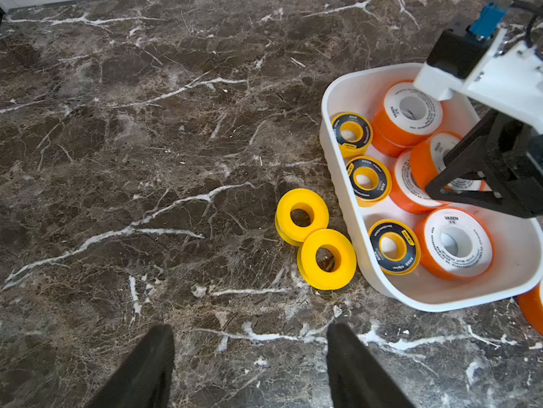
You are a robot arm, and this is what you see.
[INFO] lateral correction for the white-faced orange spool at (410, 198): Right 18.4 cm
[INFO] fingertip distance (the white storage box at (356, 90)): 32.2 cm
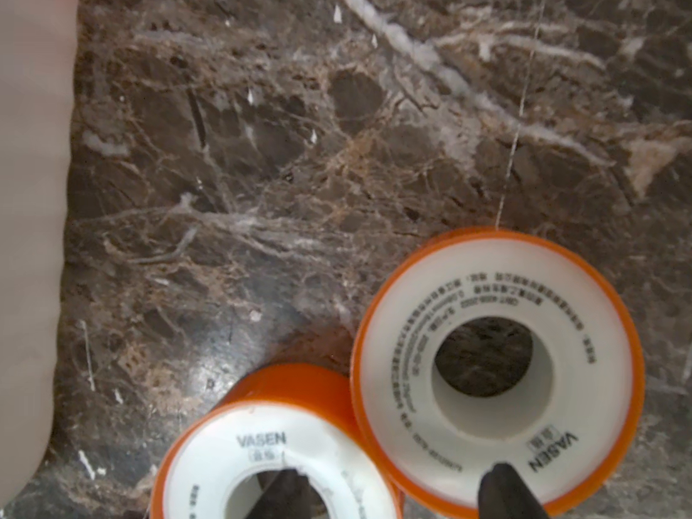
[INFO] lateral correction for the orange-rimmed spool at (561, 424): Right 4.3 cm
